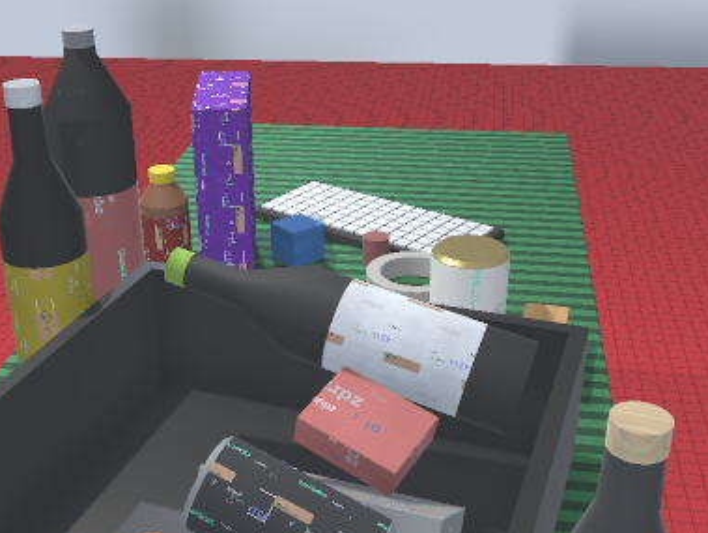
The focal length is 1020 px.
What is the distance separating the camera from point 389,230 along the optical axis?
4.165 ft

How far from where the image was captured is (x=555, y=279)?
1186 mm

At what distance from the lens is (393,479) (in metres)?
0.725

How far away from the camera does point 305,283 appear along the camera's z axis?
79.7 centimetres

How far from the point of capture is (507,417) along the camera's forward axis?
767mm

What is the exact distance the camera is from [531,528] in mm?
605

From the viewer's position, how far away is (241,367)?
0.939m

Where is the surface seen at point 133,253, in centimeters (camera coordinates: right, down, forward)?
(-22.8, -1.3, 104.1)

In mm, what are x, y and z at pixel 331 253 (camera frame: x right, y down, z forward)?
(-28, -15, 1249)

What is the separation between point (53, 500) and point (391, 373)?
0.292 metres

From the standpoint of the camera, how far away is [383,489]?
0.736 meters

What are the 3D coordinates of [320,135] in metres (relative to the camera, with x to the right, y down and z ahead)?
(-0.056, -0.212, 1.671)

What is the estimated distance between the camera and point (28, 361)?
77.0 cm
